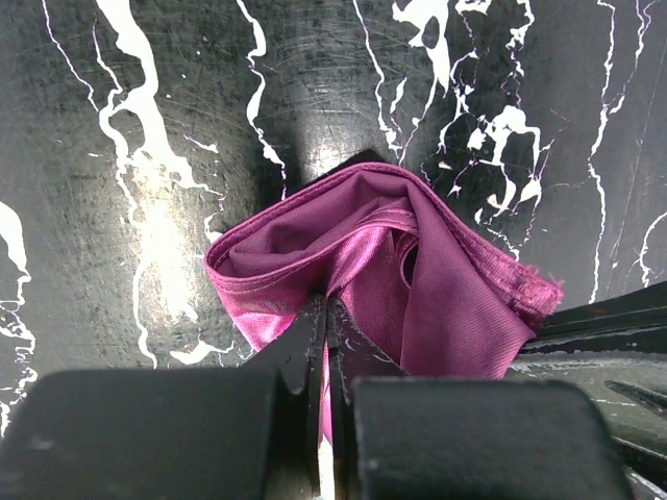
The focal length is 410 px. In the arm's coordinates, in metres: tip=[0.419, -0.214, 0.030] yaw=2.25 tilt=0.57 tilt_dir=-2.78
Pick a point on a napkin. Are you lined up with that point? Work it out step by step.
Napkin: at (417, 291)
Spot straight below the gripper: (322, 288)
Error right in the picture ≈ 0.023 m
Error up in the picture ≈ 0.015 m
Picture right, in the arm's axes = (cos(yaw), sin(yaw)) = (cos(2.25), sin(2.25)) = (-0.628, 0.778)
Picture up, in the arm's axes = (-sin(yaw), cos(yaw)) = (-0.778, -0.628)
Move = error right × picture right + error up × picture up = 0.023 × (-0.628, 0.778) + 0.015 × (-0.778, -0.628) = (-0.026, 0.008) m
Goal = tip + move = (0.419, -0.214) + (-0.026, 0.008) = (0.393, -0.206) m
Distance to move = √((-0.026)² + 0.008²) = 0.027 m
Lined up (within 0.02 m)? 0.027 ≥ 0.02, so no
